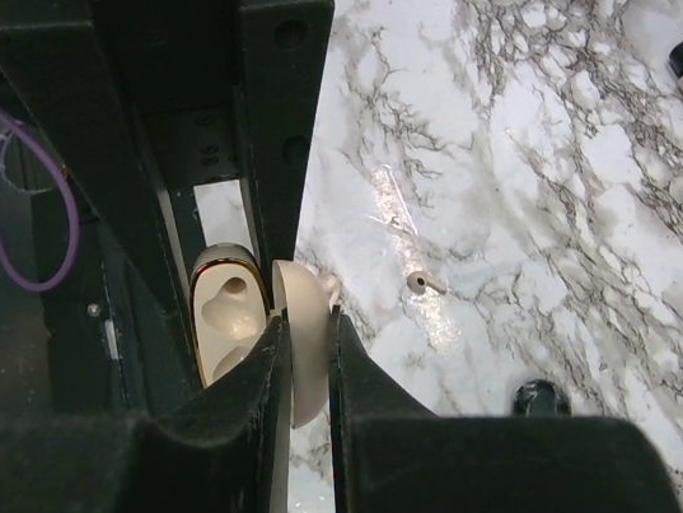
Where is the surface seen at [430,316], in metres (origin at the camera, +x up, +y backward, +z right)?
(-0.048, -0.404, 0.072)

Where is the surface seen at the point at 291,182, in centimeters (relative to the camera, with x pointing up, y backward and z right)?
(2.1, -14.4, -1.4)

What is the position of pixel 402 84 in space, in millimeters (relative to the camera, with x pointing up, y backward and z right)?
(162, -473, 58)

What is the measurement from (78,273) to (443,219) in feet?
1.08

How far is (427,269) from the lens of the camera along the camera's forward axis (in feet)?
1.36

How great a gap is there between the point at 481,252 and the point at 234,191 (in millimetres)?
226

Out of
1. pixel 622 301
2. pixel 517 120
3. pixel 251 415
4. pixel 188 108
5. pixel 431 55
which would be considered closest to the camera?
pixel 251 415

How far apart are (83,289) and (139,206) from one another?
1.180 ft

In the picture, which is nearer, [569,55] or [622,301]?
[622,301]

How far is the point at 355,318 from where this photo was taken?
1.347 feet

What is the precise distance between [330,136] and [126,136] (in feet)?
1.17

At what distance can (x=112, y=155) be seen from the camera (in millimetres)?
123

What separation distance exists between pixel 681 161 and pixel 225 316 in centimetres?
43.0

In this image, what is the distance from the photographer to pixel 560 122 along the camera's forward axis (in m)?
0.44

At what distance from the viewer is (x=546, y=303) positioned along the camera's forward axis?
39.7 cm

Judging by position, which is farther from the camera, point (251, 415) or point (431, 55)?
point (431, 55)

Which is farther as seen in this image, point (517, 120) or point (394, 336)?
point (517, 120)

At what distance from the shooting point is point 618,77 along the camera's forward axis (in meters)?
0.45

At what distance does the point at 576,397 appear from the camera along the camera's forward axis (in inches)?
14.71

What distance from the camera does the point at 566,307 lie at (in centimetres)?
39.4

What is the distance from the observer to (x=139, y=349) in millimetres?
422

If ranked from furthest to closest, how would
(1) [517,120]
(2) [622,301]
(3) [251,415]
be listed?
(1) [517,120], (2) [622,301], (3) [251,415]

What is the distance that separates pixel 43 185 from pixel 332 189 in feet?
0.94
